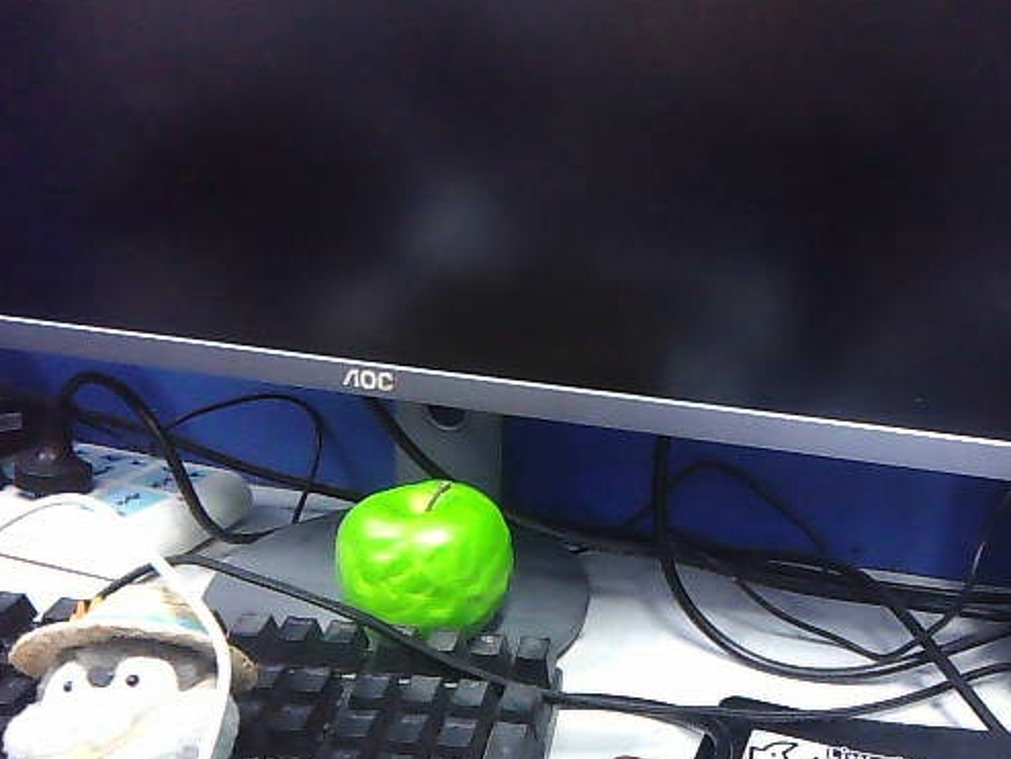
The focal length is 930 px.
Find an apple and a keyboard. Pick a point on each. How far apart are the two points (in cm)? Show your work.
Apple: pixel (424, 555), depth ≈ 41.0 cm
Keyboard: pixel (373, 753), depth ≈ 33.7 cm
Offset in the image plane ≈ 6.3 cm
Depth offset = 41.0 - 33.7 = 7.3 cm
Distance = √(offset in the image plane² + depth offset²) = √(6.3² + 7.3²) = 9.6 cm
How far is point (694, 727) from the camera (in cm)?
42.2
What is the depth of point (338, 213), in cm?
40.4
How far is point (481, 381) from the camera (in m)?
0.411
